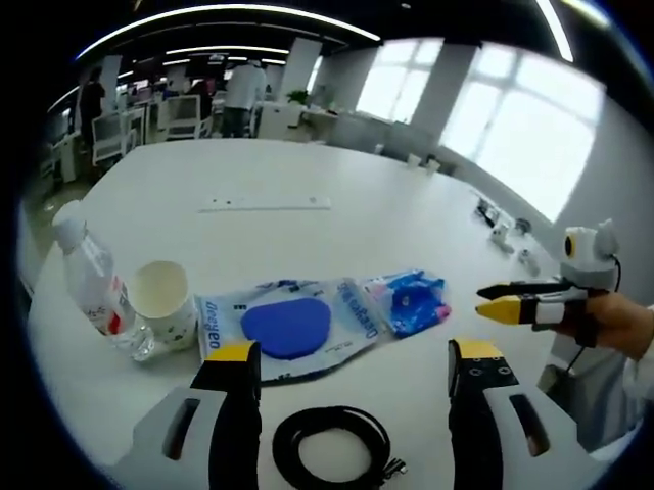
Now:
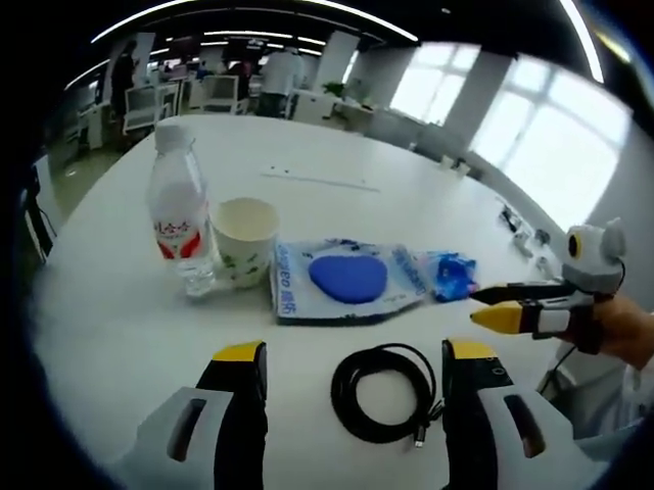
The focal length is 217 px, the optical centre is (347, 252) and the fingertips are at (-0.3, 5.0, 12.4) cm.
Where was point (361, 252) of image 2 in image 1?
[301, 294]
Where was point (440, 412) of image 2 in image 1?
[400, 466]
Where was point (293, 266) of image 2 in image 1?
[223, 324]
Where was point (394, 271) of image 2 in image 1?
[340, 311]
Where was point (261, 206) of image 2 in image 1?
[171, 270]
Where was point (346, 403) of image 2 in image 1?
[290, 464]
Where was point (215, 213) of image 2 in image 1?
[131, 286]
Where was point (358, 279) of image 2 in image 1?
[296, 328]
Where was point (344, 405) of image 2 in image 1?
[289, 466]
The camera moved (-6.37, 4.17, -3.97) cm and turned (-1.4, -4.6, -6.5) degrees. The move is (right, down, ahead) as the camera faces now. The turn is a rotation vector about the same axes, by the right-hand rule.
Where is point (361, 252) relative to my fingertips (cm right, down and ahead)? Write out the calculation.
Match in image 1: (301, 294)
Lens distortion: small
Corrected for the turn = (301, 294) rotated by (1.4, 4.6, 6.5) degrees = (315, 284)
Shift in x = 315 - 361 = -46 px
Pixels from centre = 315 - 347 = -32 px
Depth = (focal length · move right - pixels from centre · move ahead) / shift = (217 · (-6.37) - (-32) · (-3.97)) / (-46) = (-1382.29 - 127.04) / (-46) = -1509.33 / (-46) = 32.8 cm
Right of the camera = (x - centre x) · depth / focal length = (361 - 347) · 32.8 / 217 = 2.1 cm
Down from the camera = (y - centre y) · depth / focal length = (252 - 252) · 32.8 / 217 = 0.0 cm
Offset = (right, down, depth) - fingertips = (2.1, 0.0, 32.8) - (-0.3, 5.0, 12.4) = (2.4, -5.0, 20.4) cm
Between the fingers? no
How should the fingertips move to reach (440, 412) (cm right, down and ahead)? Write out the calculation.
Match in image 1: (400, 466)
Lens distortion: too large to triangulate
Depth ≈ 17.6 cm
Right of the camera ≈ 10.4 cm
Down from the camera ≈ 17.9 cm
Offset = (right, down, depth) - fingertips = (10.4, 17.9, 17.6) - (-0.3, 5.0, 12.4) = (10.7, 12.9, 5.2) cm
Between the fingers? no
